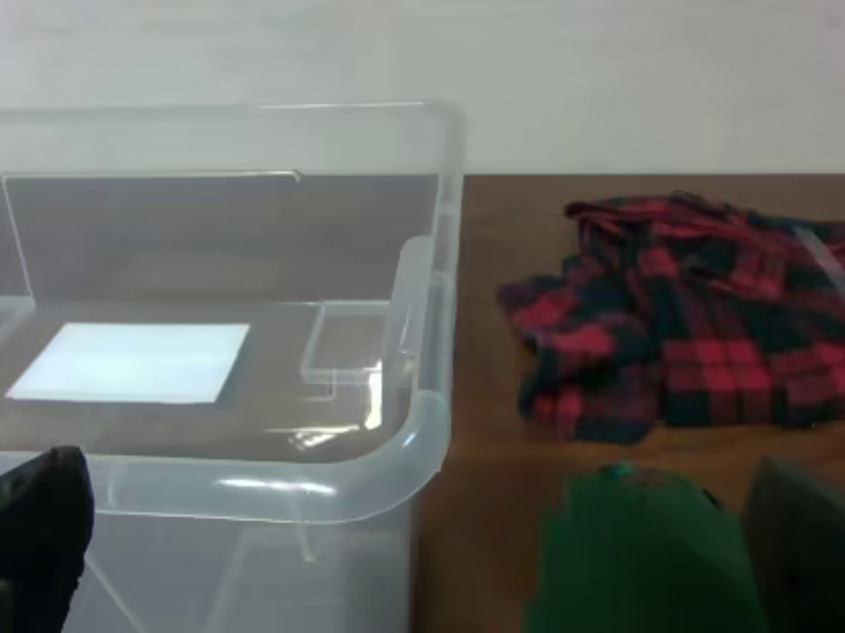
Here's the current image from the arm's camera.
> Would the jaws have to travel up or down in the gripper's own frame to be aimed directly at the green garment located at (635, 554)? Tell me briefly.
Shift down.
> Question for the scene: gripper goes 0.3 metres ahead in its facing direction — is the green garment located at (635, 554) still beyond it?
no
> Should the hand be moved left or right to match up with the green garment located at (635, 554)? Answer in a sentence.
With respect to the fingers, the green garment located at (635, 554) is located on the right.
